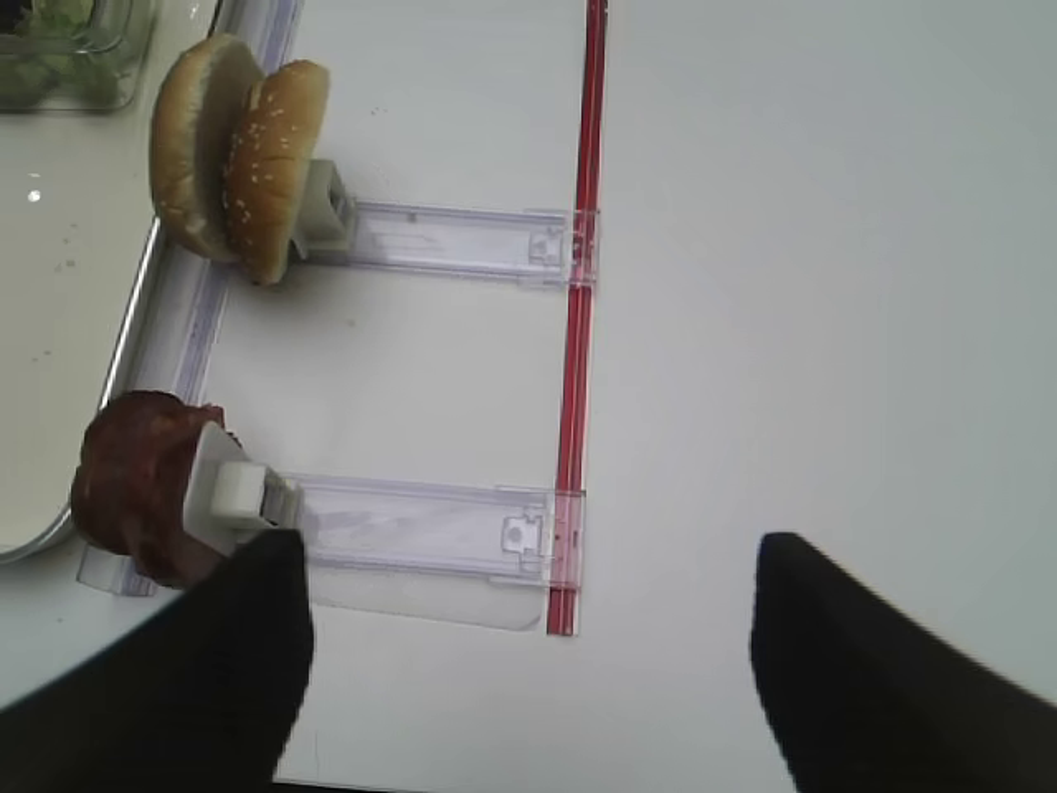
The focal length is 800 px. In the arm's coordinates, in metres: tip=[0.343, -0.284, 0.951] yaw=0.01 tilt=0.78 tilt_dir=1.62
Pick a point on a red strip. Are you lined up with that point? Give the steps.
Red strip: at (578, 337)
Going straight down, the gripper lands at: (546, 666)
Offset right in the picture: about 0.014 m
Offset up in the picture: about 0.136 m
Picture right, in the arm's axes = (cos(yaw), sin(yaw)) = (cos(0.01), sin(0.01)) = (1.000, 0.010)
Picture up, in the arm's axes = (-sin(yaw), cos(yaw)) = (-0.010, 1.000)
Move = offset right * picture right + offset up * picture up = 0.014 * (1.000, 0.010) + 0.136 * (-0.010, 1.000) = (0.013, 0.136) m
Goal = tip + move = (0.343, -0.284) + (0.013, 0.136) = (0.356, -0.148) m
Length of the move = sqrt(0.013^2 + 0.136^2) = 0.137 m
Lined up (within 0.02 m)? 0.137 >= 0.02, so no
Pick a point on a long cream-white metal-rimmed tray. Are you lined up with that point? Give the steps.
Long cream-white metal-rimmed tray: at (78, 230)
Going straight down, the gripper lands at: (546, 666)
Offset right in the picture: about -0.214 m
Offset up in the picture: about 0.187 m
Picture right, in the arm's axes = (cos(yaw), sin(yaw)) = (cos(0.01), sin(0.01)) = (1.000, 0.010)
Picture up, in the arm's axes = (-sin(yaw), cos(yaw)) = (-0.010, 1.000)
Move = offset right * picture right + offset up * picture up = -0.214 * (1.000, 0.010) + 0.187 * (-0.010, 1.000) = (-0.216, 0.185) m
Goal = tip + move = (0.343, -0.284) + (-0.216, 0.185) = (0.127, -0.099) m
Length of the move = sqrt((-0.216)^2 + 0.185^2) = 0.284 m
Lined up (within 0.02 m)? 0.284 >= 0.02, so no
